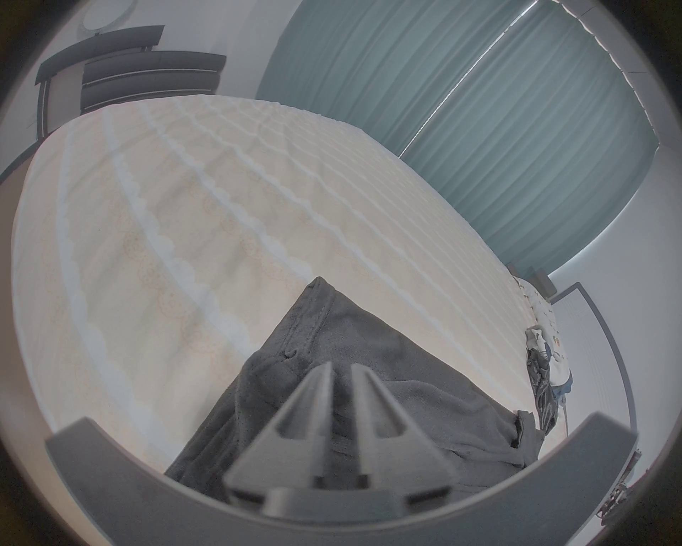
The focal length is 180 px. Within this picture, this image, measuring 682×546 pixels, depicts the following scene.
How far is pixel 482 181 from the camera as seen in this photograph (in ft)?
3.557

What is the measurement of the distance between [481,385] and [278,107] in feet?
2.879

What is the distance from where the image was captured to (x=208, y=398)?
2.96 inches

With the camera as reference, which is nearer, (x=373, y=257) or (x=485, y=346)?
(x=373, y=257)

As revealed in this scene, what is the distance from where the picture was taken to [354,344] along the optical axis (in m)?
0.121

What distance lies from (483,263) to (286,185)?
748 millimetres

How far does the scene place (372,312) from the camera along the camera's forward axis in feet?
0.575

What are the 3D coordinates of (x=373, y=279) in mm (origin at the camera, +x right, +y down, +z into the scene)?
(37, 7, 204)

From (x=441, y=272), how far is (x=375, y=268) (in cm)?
17.7

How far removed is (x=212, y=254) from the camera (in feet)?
0.404

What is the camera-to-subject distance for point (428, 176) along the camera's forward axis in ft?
4.132

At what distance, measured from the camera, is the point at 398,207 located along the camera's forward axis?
0.389 metres

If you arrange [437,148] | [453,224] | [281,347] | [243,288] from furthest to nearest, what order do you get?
1. [437,148]
2. [453,224]
3. [243,288]
4. [281,347]

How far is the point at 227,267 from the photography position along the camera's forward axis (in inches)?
4.91

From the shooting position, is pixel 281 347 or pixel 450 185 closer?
pixel 281 347

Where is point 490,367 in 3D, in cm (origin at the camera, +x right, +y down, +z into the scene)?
(25.5, 16.0, 23.7)

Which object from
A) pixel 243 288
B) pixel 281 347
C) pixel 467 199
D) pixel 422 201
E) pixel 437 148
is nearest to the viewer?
pixel 281 347

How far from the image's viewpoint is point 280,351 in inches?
3.90

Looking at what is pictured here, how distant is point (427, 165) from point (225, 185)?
1506 mm

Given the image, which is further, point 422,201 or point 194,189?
point 422,201

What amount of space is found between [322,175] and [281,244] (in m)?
0.188

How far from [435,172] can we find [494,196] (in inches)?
19.73

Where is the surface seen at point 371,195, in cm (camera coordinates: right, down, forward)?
(6.0, -15.2, 34.4)
